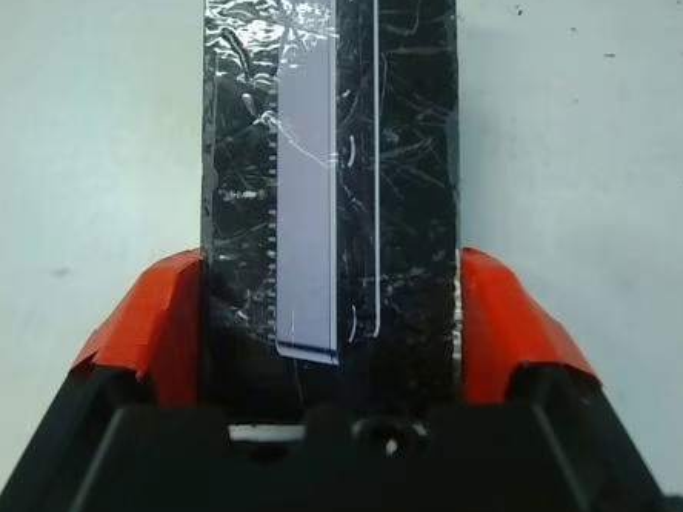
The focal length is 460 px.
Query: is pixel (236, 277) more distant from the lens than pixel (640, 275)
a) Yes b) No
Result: b
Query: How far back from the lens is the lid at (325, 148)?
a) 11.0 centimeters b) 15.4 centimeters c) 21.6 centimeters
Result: a
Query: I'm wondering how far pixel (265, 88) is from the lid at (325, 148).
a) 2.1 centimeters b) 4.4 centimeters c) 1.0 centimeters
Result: a
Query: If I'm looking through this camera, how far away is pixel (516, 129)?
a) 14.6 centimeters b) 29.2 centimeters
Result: a
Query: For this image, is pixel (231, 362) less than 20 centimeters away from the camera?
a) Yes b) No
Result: a
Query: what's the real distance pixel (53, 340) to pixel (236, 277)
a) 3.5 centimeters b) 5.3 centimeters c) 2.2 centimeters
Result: b
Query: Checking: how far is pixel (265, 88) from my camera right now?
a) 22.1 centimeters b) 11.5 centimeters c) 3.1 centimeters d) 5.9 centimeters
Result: b
